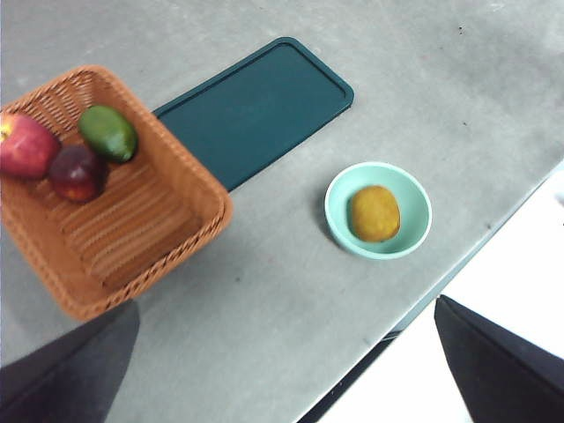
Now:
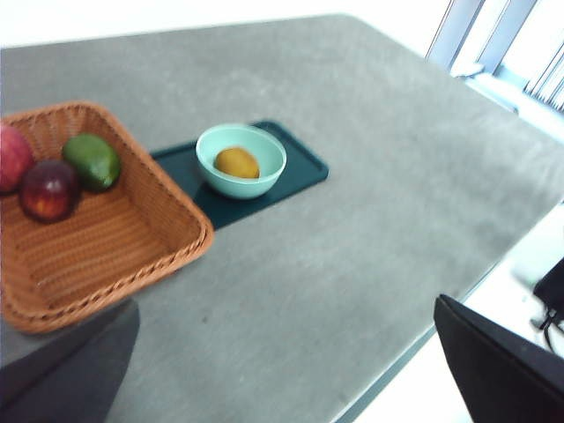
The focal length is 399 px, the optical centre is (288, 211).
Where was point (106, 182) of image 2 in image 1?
[125, 156]
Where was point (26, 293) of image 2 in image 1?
[80, 277]
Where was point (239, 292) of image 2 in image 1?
[266, 249]
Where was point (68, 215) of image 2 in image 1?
[99, 192]
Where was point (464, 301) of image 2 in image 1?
[497, 233]
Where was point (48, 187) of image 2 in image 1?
[73, 176]
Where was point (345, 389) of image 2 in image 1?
[368, 334]
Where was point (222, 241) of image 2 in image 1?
[246, 197]
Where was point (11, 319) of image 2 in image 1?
[70, 314]
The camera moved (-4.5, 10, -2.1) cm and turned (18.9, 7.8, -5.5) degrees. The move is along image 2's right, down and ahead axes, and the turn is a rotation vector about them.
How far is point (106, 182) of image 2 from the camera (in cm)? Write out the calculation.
Match in image 1: (125, 156)
Lens distortion: small
With the camera's turn undone = (125, 156) rotated by (-18.9, -7.8, 5.5) degrees = (57, 270)
Disparity in y = 270 - 182 = 88 px
Pixels from centre = 270 - 211 = 59 px
Depth = (focal length · move down - pixels from centre · move ahead) / disparity = (399 · 10 - 59 · (-2.1)) / 88 = (3990 - (-123.9)) / 88 = 4113.9 / 88 = 46.7 cm
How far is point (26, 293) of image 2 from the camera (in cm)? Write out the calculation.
Match in image 1: (80, 277)
Lens distortion: small
With the camera's turn undone = (80, 277) rotated by (-18.9, -7.8, 5.5) degrees = (-40, 411)
Disparity in y = 411 - 293 = 118 px
Pixels from centre = 411 - 211 = 200 px
Depth = (focal length · move down - pixels from centre · move ahead) / disparity = (399 · 10 - 200 · (-2.1)) / 118 = (3990 - (-420)) / 118 = 4410 / 118 = 37.4 cm
